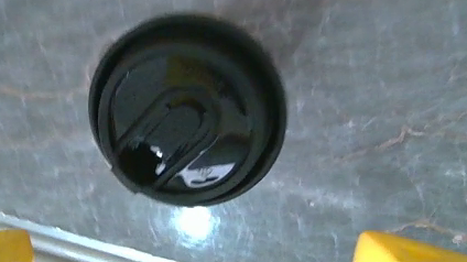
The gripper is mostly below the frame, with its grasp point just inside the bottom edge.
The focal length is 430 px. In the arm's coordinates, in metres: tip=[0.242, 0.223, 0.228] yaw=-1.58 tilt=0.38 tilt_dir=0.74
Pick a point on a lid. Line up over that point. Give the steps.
Lid: pixel (188, 118)
Going straight down, the gripper lands at: (251, 137)
Offset right in the image ≈ -0.026 m
Offset up in the image ≈ 0.008 m
Image right, in the arm's axes = (cos(yaw), sin(yaw)) = (cos(-1.58), sin(-1.58)) = (-0.009, -1.000)
Image up, in the arm's axes = (-sin(yaw), cos(yaw)) = (1.000, -0.009)
Move = offset right × image right + offset up × image up = -0.026 × (-0.009, -1.000) + 0.008 × (1.000, -0.009) = (0.008, 0.026) m
Target = tip + move = (0.242, 0.223) + (0.008, 0.026) = (0.250, 0.249) m
Distance to move = √(0.008² + 0.026²) = 0.027 m
Lined up already (within 0.02 m)? 0.027 ≥ 0.02, so no
